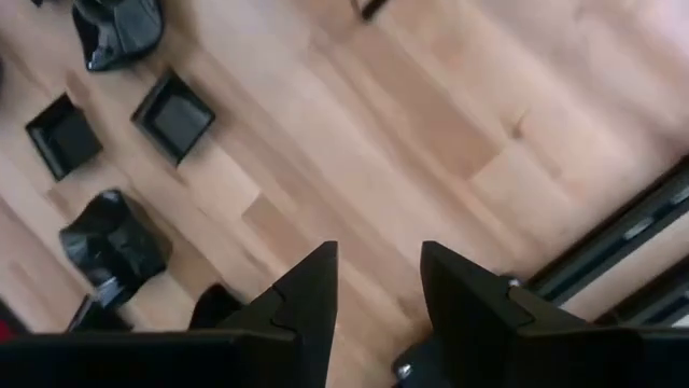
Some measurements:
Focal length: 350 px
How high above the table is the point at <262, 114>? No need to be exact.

Its height is 0 cm.

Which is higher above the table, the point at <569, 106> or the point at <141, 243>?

It's the point at <141, 243>.

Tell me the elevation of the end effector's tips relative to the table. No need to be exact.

The tips are 18 cm up.

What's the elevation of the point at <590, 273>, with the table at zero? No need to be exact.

Its height is 2 cm.

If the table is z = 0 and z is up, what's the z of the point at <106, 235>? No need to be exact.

It's 3 cm up.

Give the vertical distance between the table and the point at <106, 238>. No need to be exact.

Its height is 3 cm.

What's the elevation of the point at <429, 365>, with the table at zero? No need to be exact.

Its height is 2 cm.

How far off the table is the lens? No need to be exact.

It's 29 cm up.

